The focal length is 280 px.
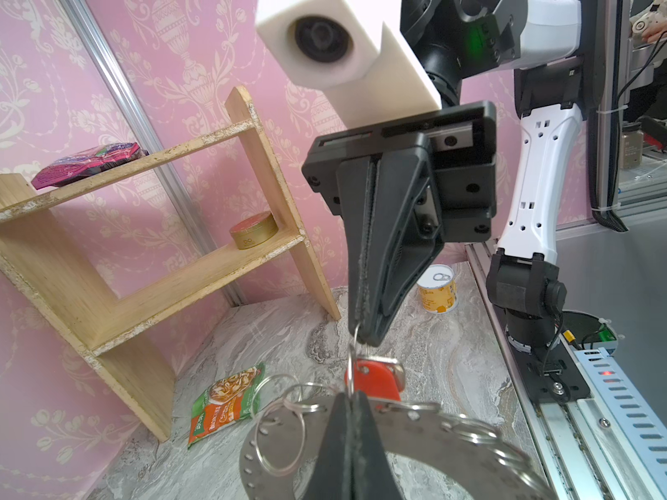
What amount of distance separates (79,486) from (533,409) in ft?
2.472

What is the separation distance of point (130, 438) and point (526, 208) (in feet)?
2.645

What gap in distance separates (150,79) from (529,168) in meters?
0.838

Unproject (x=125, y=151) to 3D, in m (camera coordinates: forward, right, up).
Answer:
(0.430, -0.301, 0.134)

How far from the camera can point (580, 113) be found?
341 mm

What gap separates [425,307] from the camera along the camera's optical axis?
0.568 metres

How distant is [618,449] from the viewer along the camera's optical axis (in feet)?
0.936

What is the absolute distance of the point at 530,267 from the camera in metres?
0.341

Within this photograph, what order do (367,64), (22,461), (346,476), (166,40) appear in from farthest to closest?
1. (166,40)
2. (22,461)
3. (367,64)
4. (346,476)

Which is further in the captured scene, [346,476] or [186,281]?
[186,281]

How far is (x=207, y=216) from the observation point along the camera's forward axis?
0.851 m

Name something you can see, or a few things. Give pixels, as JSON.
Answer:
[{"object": "red-tagged key", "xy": [373, 376]}]

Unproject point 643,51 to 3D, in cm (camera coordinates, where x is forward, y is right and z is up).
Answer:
(44.0, 53.4, 31.8)

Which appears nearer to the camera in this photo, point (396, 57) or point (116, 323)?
point (396, 57)

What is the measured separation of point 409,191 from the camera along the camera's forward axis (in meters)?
0.121

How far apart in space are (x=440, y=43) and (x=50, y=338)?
73.2cm

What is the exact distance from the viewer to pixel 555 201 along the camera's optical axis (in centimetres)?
34.1

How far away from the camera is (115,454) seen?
22.38 inches
